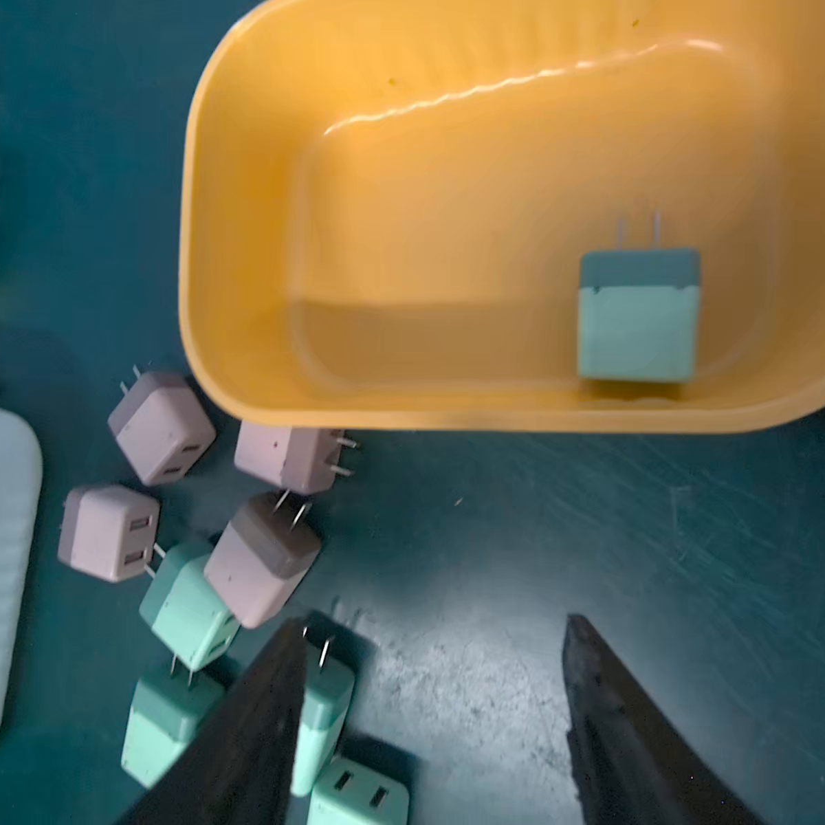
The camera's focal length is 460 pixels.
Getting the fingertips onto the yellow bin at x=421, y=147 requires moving 0.7 cm left, 8.6 cm up and 19.3 cm forward.
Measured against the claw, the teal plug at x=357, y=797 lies left.
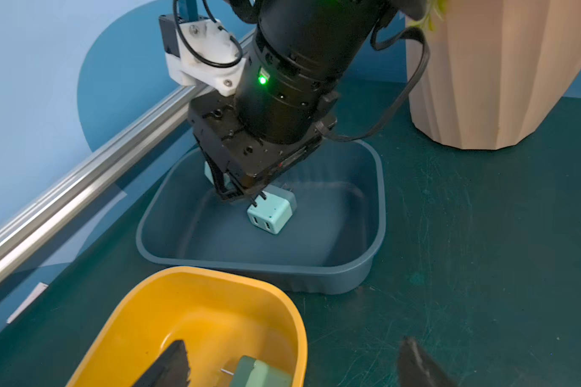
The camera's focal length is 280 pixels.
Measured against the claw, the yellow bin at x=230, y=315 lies left.
